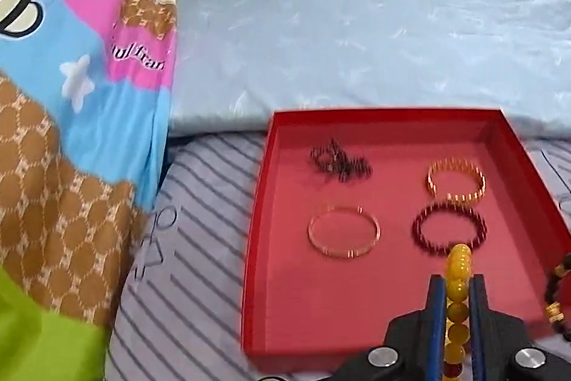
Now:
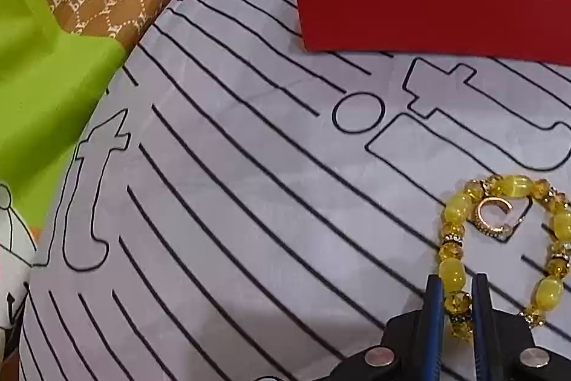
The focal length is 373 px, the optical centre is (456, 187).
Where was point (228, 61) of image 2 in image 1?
[204, 380]
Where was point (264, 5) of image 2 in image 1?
[214, 308]
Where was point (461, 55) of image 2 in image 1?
hidden
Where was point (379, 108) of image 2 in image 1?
out of view
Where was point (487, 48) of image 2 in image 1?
hidden
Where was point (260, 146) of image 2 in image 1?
out of view
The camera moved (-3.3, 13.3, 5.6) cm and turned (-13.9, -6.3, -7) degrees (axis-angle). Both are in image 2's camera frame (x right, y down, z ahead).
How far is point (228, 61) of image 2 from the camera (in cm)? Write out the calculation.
Match in image 1: (204, 380)
Lens distortion: too large to triangulate
Depth: about 17.5 cm
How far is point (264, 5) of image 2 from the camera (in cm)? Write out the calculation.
Match in image 1: (214, 308)
Lens distortion: too large to triangulate
Depth: about 20.4 cm
